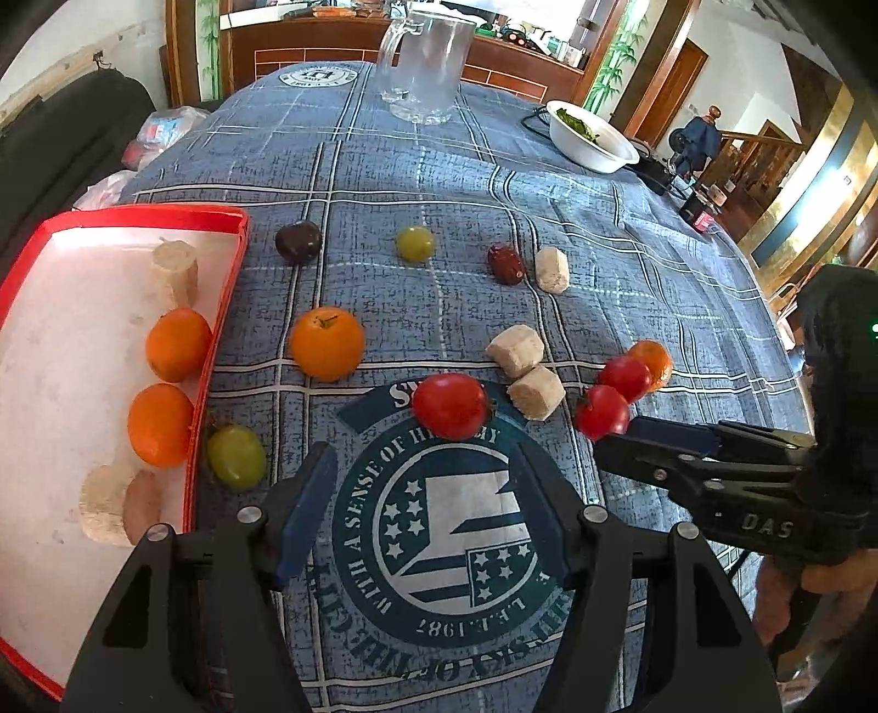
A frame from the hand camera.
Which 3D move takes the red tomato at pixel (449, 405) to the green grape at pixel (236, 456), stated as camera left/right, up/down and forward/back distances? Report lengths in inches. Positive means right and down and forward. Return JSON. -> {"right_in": -3.5, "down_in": 0.8, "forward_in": -1.0}
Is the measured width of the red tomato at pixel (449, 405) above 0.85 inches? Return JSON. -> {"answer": true}
